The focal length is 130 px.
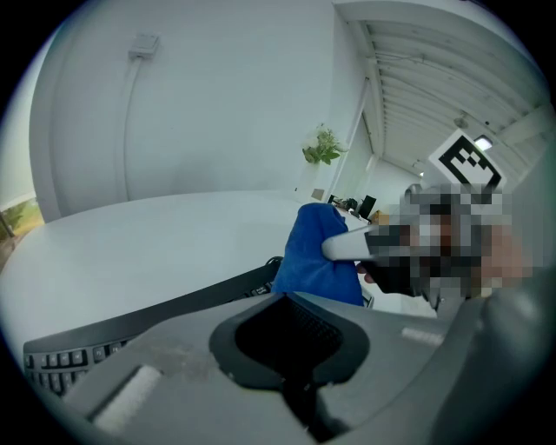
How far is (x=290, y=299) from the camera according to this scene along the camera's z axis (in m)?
0.095

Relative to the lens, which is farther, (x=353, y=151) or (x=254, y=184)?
(x=353, y=151)

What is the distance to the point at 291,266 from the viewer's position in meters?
0.123

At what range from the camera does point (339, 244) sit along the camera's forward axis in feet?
0.373

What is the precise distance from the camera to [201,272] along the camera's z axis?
14.9cm

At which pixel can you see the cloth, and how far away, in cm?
[317, 253], 12.8 cm

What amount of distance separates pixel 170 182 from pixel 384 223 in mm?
627

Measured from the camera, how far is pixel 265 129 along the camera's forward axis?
596 millimetres

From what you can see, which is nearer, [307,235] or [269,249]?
[307,235]

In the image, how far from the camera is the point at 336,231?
0.129m

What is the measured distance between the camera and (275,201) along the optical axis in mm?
493

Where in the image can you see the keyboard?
(75,353)

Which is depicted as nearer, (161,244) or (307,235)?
(307,235)

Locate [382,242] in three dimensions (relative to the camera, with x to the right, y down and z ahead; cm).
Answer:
(7.7, 1.3, 8.6)

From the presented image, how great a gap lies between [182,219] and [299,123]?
88.1 cm

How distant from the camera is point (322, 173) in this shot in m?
1.329

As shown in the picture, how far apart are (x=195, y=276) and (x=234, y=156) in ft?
1.922

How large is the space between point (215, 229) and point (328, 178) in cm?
155.4

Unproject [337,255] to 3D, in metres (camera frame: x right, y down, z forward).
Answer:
(0.052, 0.029, 0.116)
